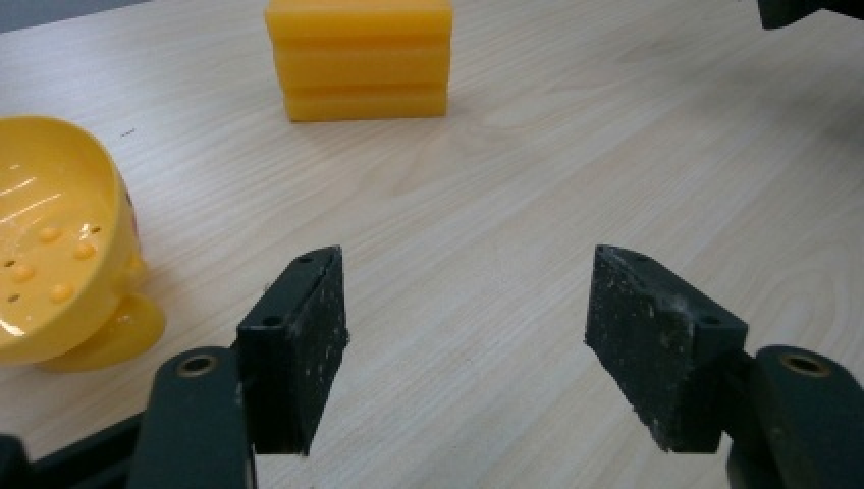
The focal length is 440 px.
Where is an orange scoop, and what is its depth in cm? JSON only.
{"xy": [80, 322], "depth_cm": 15.0}
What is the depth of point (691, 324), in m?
0.069
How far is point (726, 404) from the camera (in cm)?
6.9
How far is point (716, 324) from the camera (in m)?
0.068
